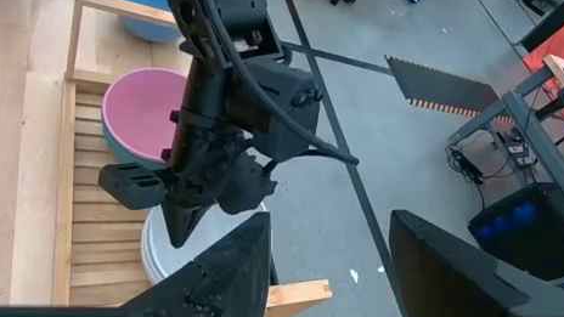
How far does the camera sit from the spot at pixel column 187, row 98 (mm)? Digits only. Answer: 363
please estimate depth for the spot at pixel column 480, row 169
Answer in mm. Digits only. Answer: 2668
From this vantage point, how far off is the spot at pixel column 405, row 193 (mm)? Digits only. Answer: 2192
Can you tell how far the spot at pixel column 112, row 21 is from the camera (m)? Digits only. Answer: 0.704
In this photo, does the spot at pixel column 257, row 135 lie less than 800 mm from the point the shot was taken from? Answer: yep
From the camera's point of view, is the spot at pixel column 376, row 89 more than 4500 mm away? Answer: nope
